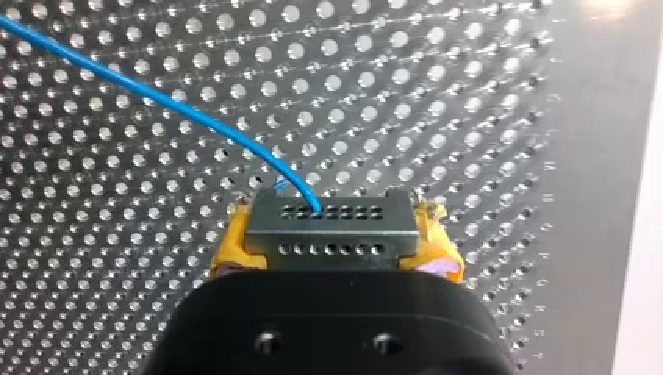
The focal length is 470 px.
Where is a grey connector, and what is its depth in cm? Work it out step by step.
Location: (332, 221)
Endpoints: (246, 228), (416, 228)
Span in the image = 416 - 246 = 170 px
Real span ≈ 4.4 cm
Depth = focal length * real span / span in the image = 470 * 4.4 / 170 = 12.2 cm
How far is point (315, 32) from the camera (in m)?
0.273
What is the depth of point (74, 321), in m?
0.400
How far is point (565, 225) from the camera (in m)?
0.293
